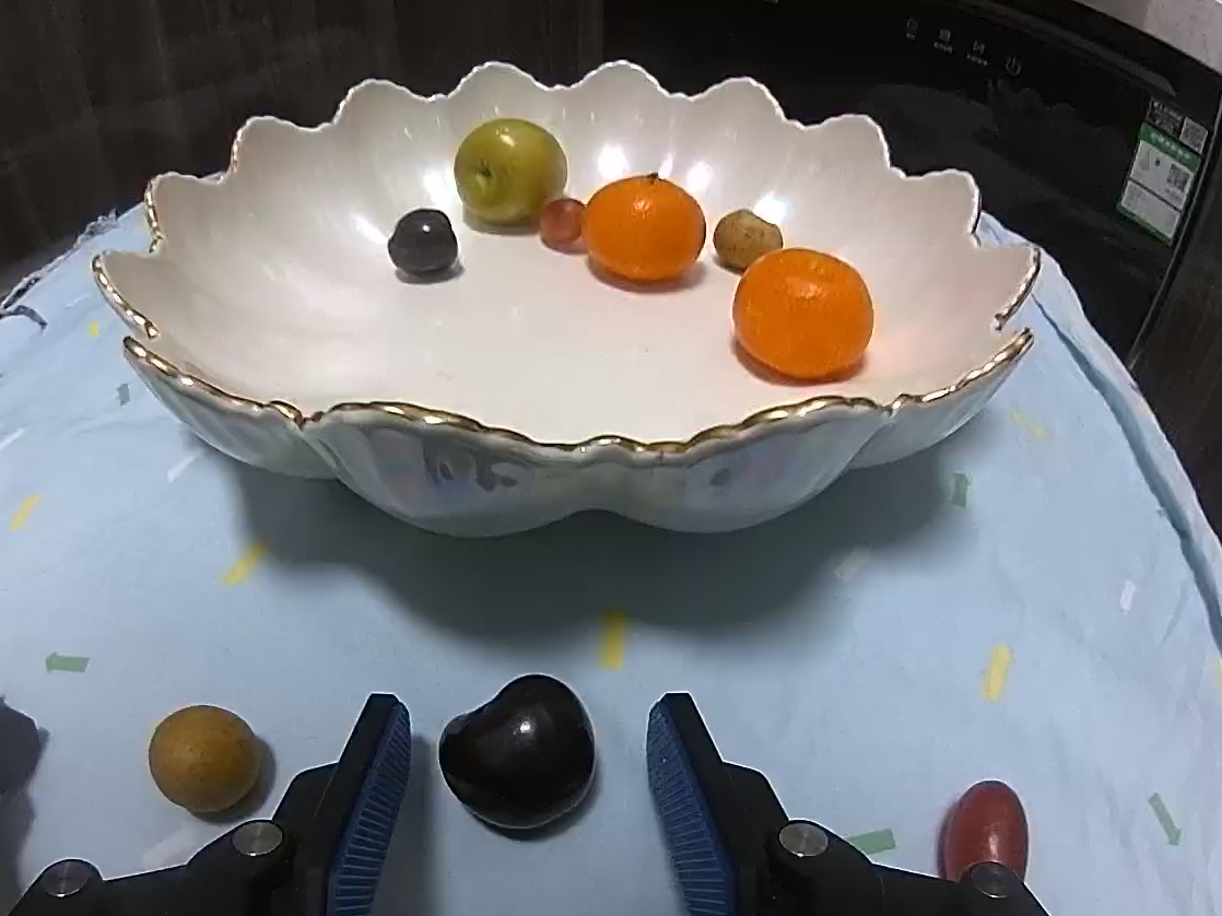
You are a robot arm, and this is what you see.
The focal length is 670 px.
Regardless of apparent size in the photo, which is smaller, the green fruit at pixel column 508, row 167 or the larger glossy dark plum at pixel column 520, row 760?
the larger glossy dark plum

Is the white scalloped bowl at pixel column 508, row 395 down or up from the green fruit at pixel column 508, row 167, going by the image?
down

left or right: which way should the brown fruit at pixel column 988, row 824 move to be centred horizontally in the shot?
left

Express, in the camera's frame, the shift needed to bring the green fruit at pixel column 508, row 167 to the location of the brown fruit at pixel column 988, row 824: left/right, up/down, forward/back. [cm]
right 9.6cm; down 20.2cm; back 14.7cm

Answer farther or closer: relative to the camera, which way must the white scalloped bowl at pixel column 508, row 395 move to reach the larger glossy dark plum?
closer

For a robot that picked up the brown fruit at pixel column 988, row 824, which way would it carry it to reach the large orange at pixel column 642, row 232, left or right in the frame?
left

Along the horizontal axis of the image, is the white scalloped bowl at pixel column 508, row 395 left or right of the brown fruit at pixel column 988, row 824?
left

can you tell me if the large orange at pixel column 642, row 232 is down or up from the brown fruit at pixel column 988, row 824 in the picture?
up

